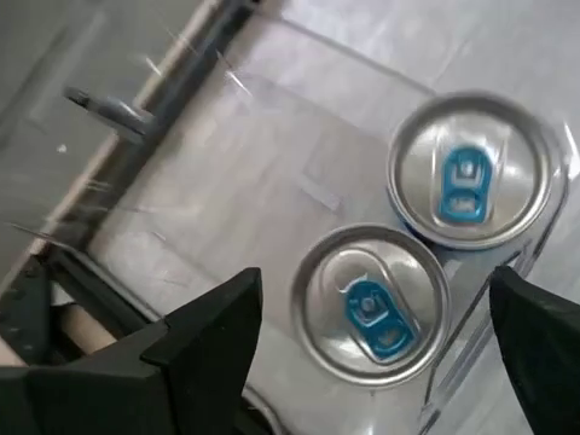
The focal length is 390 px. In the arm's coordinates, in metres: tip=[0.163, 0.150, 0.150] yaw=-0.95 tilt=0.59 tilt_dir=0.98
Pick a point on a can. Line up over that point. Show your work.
Can: at (370, 294)
Where the gripper would land: (388, 291)
Gap right in the picture ≈ -0.006 m
Gap up in the picture ≈ 0.000 m
Picture right, in the arm's axes = (cos(yaw), sin(yaw)) = (cos(-0.95), sin(-0.95)) = (0.582, -0.813)
Picture up, in the arm's axes = (-sin(yaw), cos(yaw)) = (0.813, 0.582)
Move = gap right × picture right + gap up × picture up = -0.006 × (0.582, -0.813) + 0.000 × (0.813, 0.582) = (-0.003, 0.005) m
Target = tip + move = (0.163, 0.150) + (-0.003, 0.005) = (0.160, 0.155) m
Length of the move = √((-0.003)² + 0.005²) = 0.006 m
Lined up to begin with (within 0.02 m)? 0.006 < 0.02, so yes
